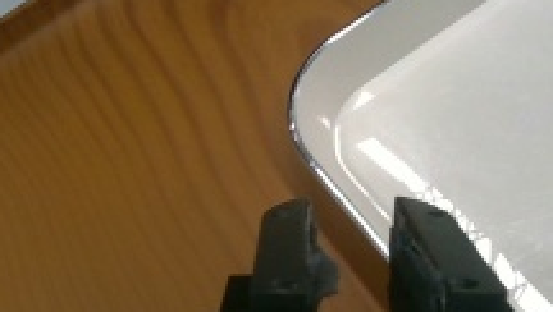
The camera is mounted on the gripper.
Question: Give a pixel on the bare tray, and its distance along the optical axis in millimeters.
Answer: (85, 164), 194 mm

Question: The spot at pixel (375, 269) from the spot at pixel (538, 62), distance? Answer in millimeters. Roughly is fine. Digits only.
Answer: 78

